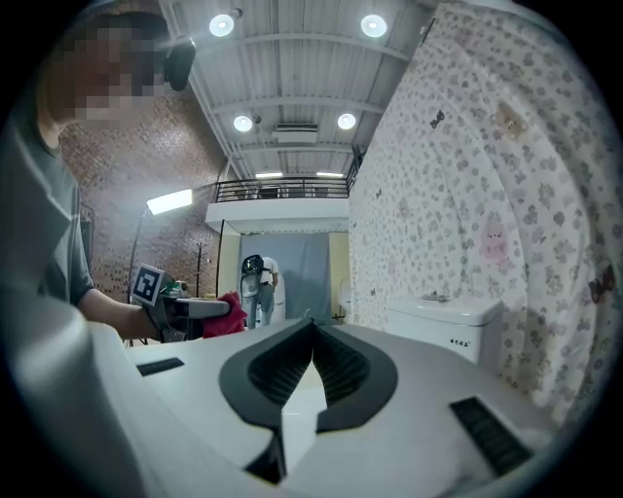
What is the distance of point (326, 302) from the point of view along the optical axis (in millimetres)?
2597

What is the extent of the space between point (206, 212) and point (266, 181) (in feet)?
6.533

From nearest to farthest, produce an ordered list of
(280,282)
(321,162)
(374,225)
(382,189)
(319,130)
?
(382,189) → (374,225) → (280,282) → (319,130) → (321,162)

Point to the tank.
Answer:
(443, 327)

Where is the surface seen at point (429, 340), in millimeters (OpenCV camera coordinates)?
(277, 221, 257)

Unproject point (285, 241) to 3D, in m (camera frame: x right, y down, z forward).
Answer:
(-0.542, -0.120, 2.960)

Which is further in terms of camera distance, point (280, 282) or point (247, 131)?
point (247, 131)

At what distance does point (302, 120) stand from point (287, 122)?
45.9cm

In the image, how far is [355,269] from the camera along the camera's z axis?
1431 millimetres

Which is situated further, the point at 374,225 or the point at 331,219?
the point at 331,219

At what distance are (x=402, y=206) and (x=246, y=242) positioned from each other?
293.4cm

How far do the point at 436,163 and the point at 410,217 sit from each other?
0.896 feet

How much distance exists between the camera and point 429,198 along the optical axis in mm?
492

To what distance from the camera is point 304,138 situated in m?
4.208

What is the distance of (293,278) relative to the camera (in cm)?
272.9

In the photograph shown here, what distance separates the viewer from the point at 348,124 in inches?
144.28

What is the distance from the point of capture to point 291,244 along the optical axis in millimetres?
2938

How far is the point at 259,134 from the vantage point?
4.015m
